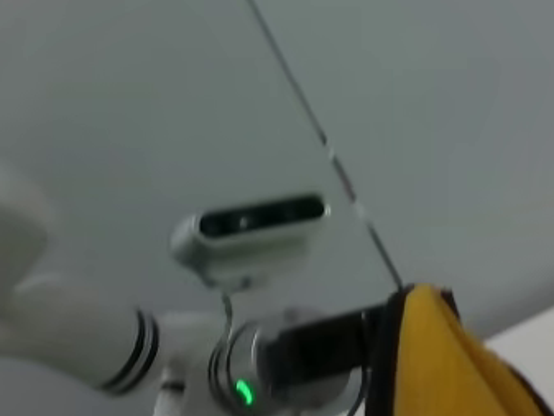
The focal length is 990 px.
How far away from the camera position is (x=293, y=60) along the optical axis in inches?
33.96

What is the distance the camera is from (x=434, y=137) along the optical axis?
0.886 metres

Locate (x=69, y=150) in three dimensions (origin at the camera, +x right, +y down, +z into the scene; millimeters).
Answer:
(-180, -50, 862)

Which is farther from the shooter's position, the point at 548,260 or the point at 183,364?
the point at 548,260

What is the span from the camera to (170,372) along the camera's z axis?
679 mm

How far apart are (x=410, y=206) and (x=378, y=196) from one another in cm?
3.0

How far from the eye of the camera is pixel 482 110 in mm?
883

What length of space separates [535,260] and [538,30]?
20.9cm

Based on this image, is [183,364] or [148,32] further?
[148,32]

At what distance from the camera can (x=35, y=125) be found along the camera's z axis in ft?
2.807

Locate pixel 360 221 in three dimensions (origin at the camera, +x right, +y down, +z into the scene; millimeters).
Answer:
(76, 12, 898)

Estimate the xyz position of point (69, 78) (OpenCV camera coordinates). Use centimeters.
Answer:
(-17.8, -11.2, 85.0)

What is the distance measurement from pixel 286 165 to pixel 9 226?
13.72 inches

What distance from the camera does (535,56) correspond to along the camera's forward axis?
0.875m

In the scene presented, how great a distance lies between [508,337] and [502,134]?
0.182 metres

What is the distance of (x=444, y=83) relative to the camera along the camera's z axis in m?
0.876

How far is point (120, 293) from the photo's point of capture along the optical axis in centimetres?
89.0

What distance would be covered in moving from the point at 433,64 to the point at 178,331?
1.139 ft

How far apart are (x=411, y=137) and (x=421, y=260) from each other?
11.4 cm

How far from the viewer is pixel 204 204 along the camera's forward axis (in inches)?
34.70
